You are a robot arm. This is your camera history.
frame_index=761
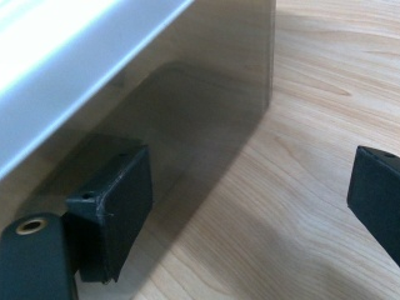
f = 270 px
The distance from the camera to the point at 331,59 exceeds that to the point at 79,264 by 136 mm.
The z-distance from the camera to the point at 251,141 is 187 mm.
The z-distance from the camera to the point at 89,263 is 71 mm.
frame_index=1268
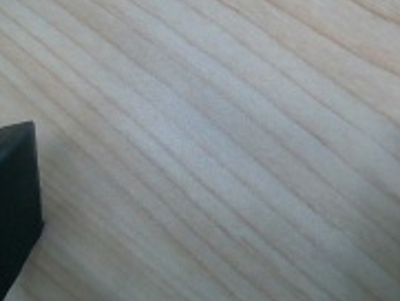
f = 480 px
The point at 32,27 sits 123 mm from the camera.
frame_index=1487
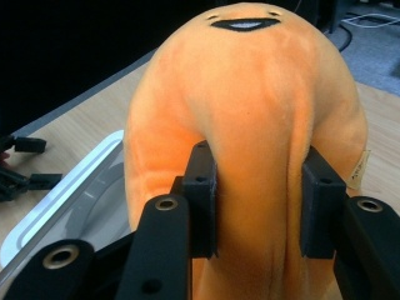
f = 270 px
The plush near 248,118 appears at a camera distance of 80 mm.
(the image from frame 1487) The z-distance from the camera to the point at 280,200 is 82 mm.
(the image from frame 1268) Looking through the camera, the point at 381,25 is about 127 mm away.
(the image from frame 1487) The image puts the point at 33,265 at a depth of 57 mm.
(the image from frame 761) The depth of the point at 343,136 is 168 mm.
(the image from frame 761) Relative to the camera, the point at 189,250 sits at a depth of 159 mm.
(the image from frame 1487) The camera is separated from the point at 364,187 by 321 mm.
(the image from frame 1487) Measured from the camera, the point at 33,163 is 462 mm away.
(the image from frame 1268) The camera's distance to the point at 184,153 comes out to 109 mm.
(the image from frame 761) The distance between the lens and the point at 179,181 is 181 mm.
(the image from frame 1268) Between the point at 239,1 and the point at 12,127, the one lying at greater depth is the point at 239,1.
